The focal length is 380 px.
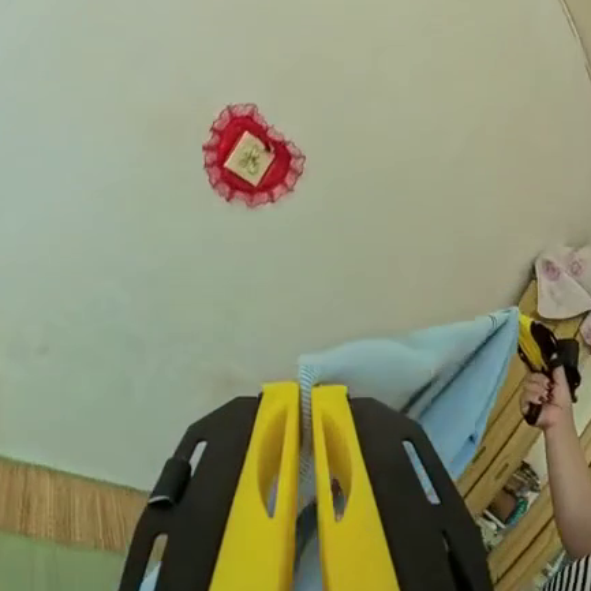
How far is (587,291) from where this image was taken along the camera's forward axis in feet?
5.406

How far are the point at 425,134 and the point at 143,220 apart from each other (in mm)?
1010

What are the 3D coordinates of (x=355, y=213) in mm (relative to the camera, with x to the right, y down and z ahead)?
(199, -281, 1303)

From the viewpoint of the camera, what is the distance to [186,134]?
983 mm

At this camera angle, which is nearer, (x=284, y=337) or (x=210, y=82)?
(x=210, y=82)

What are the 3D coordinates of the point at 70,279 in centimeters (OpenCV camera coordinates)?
(-59.2, -7.1, 93.5)

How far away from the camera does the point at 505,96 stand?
4.879 ft

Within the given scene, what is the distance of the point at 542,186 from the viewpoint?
1800mm

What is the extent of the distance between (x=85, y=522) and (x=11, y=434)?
1.170ft

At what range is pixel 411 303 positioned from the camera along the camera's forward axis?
5.190 feet

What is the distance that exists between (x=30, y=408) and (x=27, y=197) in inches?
23.54

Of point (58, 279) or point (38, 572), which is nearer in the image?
point (38, 572)

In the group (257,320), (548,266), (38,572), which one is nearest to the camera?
(38,572)

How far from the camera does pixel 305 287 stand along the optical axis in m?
1.303

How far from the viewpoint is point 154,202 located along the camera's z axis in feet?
3.269

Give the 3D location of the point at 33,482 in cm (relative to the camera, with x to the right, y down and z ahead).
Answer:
(-79.3, 50.2, 88.9)

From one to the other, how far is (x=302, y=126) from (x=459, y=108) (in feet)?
2.303

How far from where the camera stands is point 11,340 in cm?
88.4

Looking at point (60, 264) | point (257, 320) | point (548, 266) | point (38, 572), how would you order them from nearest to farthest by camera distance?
point (38, 572) → point (60, 264) → point (257, 320) → point (548, 266)

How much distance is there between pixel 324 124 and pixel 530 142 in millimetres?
1181

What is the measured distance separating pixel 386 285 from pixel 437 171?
49.0cm

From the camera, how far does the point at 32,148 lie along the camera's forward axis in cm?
79.9
